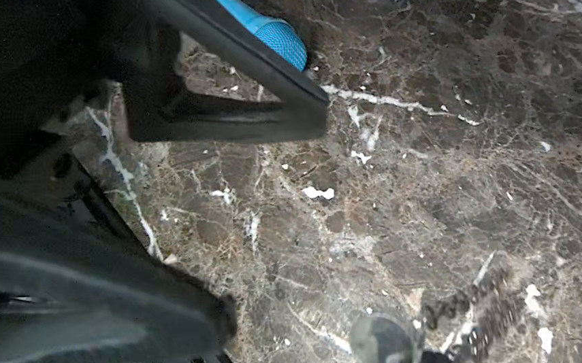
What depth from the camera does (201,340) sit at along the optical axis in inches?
4.23

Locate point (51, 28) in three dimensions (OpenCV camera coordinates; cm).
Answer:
(-6.0, -3.8, 13.5)

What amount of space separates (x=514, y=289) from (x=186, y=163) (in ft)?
1.052

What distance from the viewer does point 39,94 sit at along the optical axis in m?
0.141

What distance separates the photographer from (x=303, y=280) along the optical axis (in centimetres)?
37.3

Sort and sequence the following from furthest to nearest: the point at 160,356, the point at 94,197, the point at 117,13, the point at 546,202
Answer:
the point at 94,197 > the point at 546,202 > the point at 117,13 > the point at 160,356

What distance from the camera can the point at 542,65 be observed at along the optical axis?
0.284 m

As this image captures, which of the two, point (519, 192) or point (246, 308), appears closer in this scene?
point (519, 192)

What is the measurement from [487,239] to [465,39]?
5.57 inches

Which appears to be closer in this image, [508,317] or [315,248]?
[508,317]

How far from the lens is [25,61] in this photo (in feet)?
0.428

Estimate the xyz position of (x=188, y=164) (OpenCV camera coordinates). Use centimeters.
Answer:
(-9.0, -1.9, 47.8)

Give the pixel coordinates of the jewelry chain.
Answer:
(469, 353)

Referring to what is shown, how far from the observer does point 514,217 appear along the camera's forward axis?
0.926ft

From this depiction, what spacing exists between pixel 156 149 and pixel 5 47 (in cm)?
39.1

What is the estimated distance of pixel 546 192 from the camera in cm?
27.1

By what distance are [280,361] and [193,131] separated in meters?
0.258

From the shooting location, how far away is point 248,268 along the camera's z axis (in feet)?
1.342
